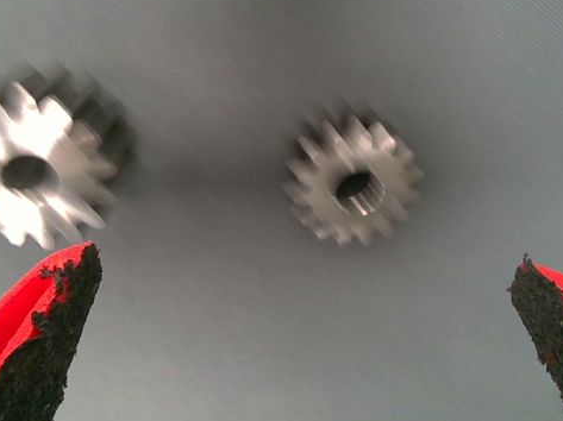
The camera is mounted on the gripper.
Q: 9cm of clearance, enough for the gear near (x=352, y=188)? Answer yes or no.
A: Yes.
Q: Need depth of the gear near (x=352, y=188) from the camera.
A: 15.9cm.
